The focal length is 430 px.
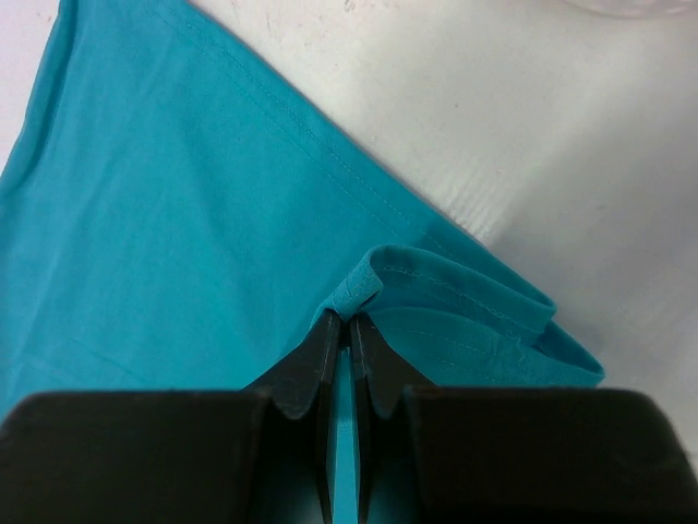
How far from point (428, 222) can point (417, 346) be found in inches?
2.02

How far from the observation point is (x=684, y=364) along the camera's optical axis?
150 millimetres

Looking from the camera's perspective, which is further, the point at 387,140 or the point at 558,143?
the point at 387,140

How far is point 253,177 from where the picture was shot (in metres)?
0.212

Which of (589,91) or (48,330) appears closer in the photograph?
(589,91)

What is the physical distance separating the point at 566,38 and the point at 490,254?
84mm

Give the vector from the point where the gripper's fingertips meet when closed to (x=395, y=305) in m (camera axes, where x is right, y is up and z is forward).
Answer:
(0.022, 0.001, 0.021)

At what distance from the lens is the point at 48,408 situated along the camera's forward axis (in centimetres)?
3.3

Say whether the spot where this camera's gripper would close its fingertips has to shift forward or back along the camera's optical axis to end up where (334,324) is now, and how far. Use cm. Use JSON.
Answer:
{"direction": "back", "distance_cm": 2.2}

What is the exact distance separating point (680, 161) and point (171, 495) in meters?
0.179

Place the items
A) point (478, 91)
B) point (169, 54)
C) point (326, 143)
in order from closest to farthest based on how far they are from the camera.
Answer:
point (478, 91) → point (326, 143) → point (169, 54)

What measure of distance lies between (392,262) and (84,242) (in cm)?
21.0

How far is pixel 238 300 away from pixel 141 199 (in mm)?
86

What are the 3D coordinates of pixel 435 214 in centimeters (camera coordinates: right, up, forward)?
(3.7, 1.9, 17.8)

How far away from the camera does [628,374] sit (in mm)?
157

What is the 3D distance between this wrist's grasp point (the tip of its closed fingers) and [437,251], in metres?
0.055

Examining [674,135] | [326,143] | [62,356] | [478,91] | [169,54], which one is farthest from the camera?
[62,356]

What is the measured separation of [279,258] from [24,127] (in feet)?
0.676

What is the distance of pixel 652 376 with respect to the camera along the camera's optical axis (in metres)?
0.154

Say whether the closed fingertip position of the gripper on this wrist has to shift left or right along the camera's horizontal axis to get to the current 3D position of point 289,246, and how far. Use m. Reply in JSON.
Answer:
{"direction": "left", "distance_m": 0.025}

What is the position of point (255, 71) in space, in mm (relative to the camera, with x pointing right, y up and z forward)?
(-44, 91, 207)

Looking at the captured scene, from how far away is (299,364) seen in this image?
0.094 m

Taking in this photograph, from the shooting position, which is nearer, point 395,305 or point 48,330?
point 395,305

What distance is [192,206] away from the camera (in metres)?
0.229

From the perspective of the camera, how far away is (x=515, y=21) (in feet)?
0.529

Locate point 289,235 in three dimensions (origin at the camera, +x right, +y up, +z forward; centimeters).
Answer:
(-2.8, 1.2, 20.7)

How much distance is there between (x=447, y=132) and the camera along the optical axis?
0.574ft
